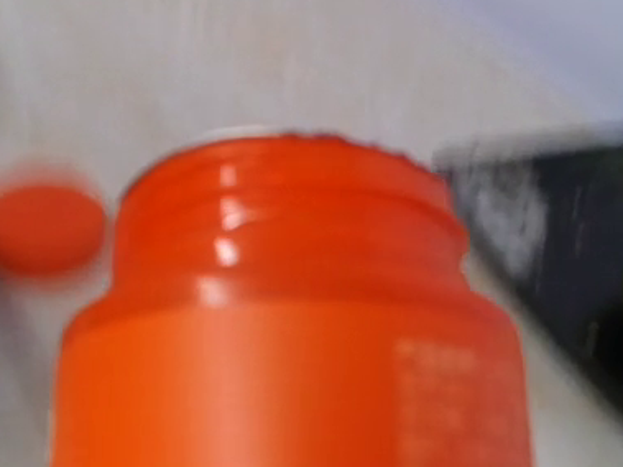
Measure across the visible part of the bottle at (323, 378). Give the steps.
Real span ≈ 4.6 cm
Endpoints: (58, 378), (523, 378)
Span in the image = 523 − 58 = 465 px
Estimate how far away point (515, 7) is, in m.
0.611
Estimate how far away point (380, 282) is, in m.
0.072
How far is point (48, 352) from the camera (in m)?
0.309
